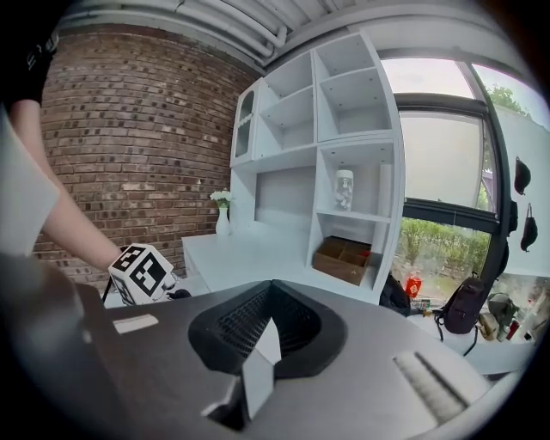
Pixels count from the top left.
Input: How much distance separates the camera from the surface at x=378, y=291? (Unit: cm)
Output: approximately 32.0 centimetres
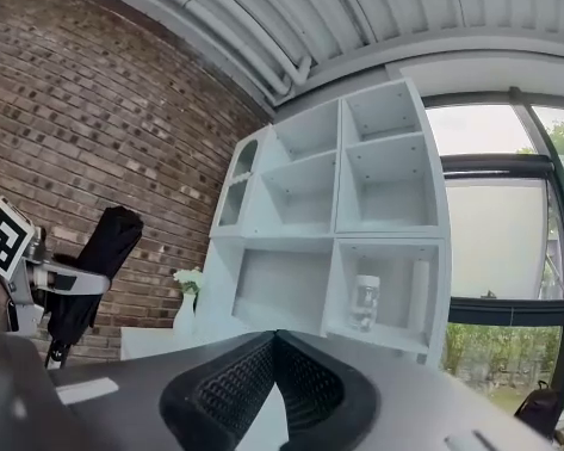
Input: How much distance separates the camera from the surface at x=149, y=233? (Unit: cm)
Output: approximately 79.1 centimetres
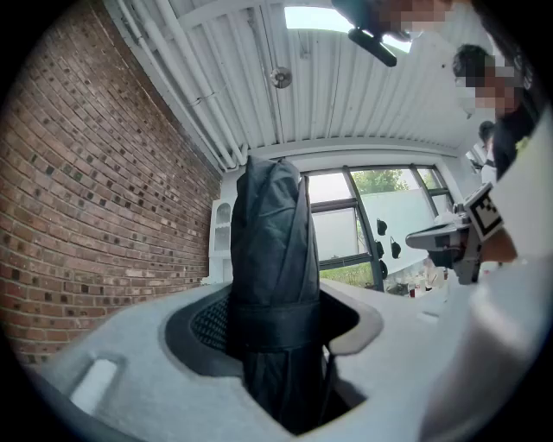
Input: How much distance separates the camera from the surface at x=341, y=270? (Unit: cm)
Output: approximately 158.6 centimetres
